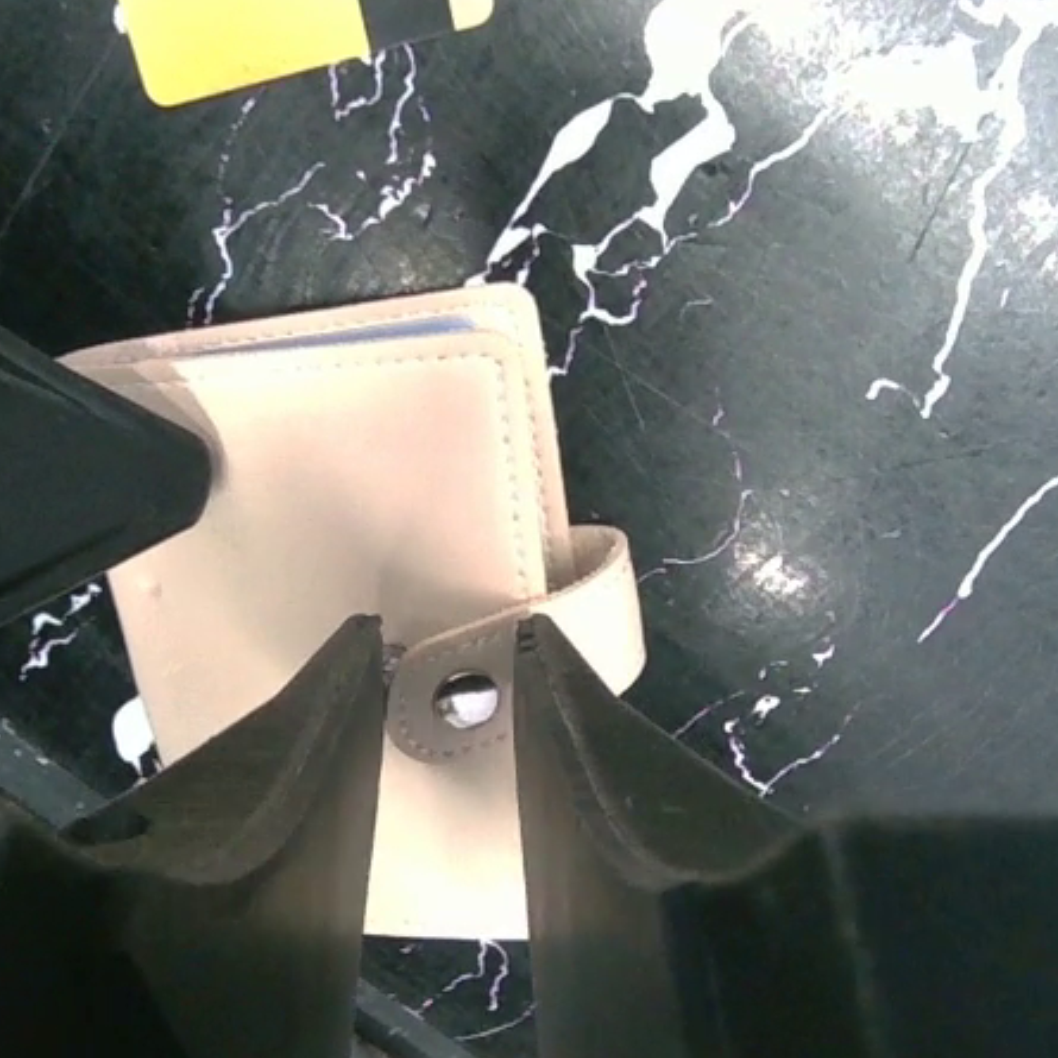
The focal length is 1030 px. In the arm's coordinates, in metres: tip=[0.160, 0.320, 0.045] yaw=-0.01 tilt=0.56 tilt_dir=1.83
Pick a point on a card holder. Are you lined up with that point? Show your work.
Card holder: pixel (369, 410)
Where the gripper would land: (450, 621)
Error right in the picture ~ -0.012 m
Error up in the picture ~ 0.031 m
Picture right, in the arm's axes = (cos(yaw), sin(yaw)) = (cos(-0.01), sin(-0.01)) = (1.000, -0.010)
Picture up, in the arm's axes = (-sin(yaw), cos(yaw)) = (0.010, 1.000)
Move = error right * picture right + error up * picture up = -0.012 * (1.000, -0.010) + 0.031 * (0.010, 1.000) = (-0.012, 0.031) m
Target = tip + move = (0.160, 0.320) + (-0.012, 0.031) = (0.148, 0.351) m
Distance to move = sqrt((-0.012)**2 + 0.031**2) = 0.033 m
Lined up (within 0.02 m)? 0.033 >= 0.02, so no
